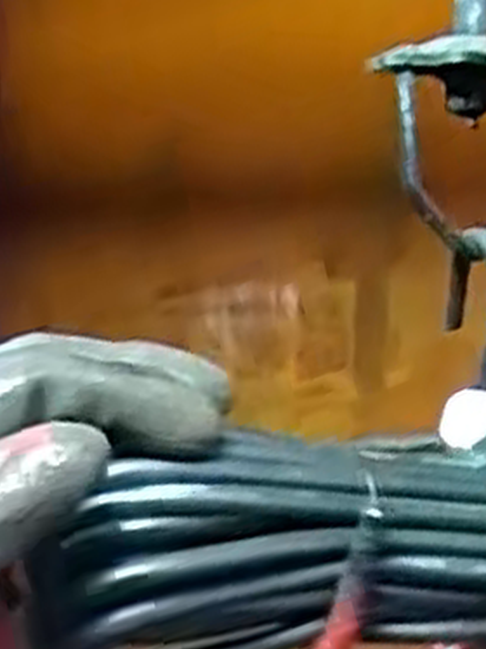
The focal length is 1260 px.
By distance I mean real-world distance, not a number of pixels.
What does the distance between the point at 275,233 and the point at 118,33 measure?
0.282 meters

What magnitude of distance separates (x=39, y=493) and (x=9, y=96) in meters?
1.145

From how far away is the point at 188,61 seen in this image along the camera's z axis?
1.379 metres

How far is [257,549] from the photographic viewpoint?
1.170ft

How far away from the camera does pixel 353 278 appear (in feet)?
4.209

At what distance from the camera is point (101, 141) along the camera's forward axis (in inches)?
56.76

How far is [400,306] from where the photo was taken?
126.6 cm

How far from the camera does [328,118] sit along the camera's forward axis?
1.438 meters

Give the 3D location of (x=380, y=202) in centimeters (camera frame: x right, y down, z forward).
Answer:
(13.4, -11.8, 123.0)

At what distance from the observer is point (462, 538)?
37.3cm

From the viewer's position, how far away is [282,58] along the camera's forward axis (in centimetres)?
137.0

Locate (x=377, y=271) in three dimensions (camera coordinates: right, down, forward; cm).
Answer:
(13.5, -5.2, 126.8)

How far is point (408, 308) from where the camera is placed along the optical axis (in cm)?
126.4

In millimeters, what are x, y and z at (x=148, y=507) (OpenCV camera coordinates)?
(-27, 51, 351)
